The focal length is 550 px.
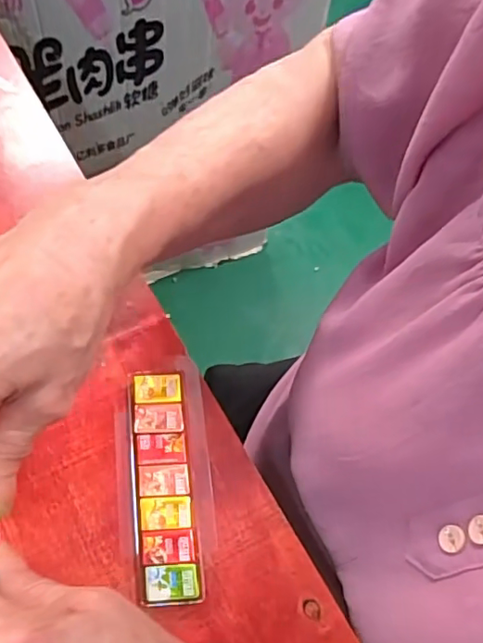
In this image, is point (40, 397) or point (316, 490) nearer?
point (40, 397)

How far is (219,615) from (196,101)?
76.0cm

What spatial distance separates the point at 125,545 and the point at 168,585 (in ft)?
0.102

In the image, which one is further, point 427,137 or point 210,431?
point 210,431

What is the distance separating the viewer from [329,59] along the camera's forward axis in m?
0.312

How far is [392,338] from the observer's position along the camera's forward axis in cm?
26.5

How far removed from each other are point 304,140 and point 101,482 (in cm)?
20.0

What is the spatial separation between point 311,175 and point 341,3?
4.911 feet

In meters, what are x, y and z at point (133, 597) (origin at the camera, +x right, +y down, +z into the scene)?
(-0.052, 0.134, 0.237)

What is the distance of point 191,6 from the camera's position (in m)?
0.762

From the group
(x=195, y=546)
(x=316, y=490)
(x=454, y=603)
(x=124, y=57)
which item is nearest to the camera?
(x=454, y=603)

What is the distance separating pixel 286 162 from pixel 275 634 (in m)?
0.232

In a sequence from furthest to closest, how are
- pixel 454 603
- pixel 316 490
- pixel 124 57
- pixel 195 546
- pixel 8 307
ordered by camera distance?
pixel 124 57 → pixel 316 490 → pixel 195 546 → pixel 454 603 → pixel 8 307

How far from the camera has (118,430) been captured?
28.3 cm

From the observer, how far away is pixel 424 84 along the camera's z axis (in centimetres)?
27.9

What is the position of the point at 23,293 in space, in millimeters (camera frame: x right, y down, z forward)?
(-83, -9, 203)

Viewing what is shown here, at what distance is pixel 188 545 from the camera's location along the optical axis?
24.8 cm

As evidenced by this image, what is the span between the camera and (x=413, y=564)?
0.829ft

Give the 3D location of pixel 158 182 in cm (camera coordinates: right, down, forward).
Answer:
(-3.8, -5.5, 25.1)

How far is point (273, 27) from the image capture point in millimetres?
852

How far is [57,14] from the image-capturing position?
2.199 feet

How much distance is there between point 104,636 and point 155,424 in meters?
0.131

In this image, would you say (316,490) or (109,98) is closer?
(316,490)
